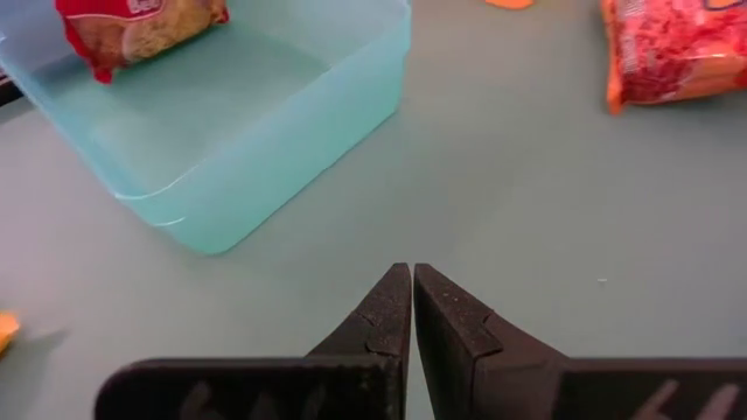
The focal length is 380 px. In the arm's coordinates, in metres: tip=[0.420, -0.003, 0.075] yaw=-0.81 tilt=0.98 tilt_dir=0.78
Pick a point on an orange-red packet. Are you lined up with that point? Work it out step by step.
Orange-red packet: pixel (677, 48)
Going straight down, the gripper lands at: (404, 354)
Error right in the image ~ 0.175 m
Error up in the image ~ 0.169 m
Image right, in the arm's axes = (cos(yaw), sin(yaw)) = (cos(-0.81), sin(-0.81)) = (0.689, -0.724)
Image up, in the arm's axes = (-sin(yaw), cos(yaw)) = (0.724, 0.689)
Move = error right * image right + error up * image up = 0.175 * (0.689, -0.724) + 0.169 * (0.724, 0.689) = (0.243, -0.010) m
Goal = tip + move = (0.420, -0.003) + (0.243, -0.010) = (0.663, -0.013) m
Distance to move = sqrt(0.243**2 + (-0.010)**2) = 0.243 m
Lined up (within 0.02 m)? 0.243 >= 0.02, so no
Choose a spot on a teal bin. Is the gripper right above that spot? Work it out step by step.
Teal bin: pixel (351, 106)
Going straight down, the gripper lands at: (404, 354)
Error right in the image ~ -0.026 m
Error up in the image ~ 0.128 m
Image right, in the arm's axes = (cos(yaw), sin(yaw)) = (cos(-0.81), sin(-0.81)) = (0.689, -0.724)
Image up, in the arm's axes = (-sin(yaw), cos(yaw)) = (0.724, 0.689)
Move = error right * image right + error up * image up = -0.026 * (0.689, -0.724) + 0.128 * (0.724, 0.689) = (0.075, 0.107) m
Goal = tip + move = (0.420, -0.003) + (0.075, 0.107) = (0.495, 0.104) m
Distance to move = sqrt(0.075**2 + 0.107**2) = 0.131 m
Lined up (within 0.02 m)? 0.131 >= 0.02, so no
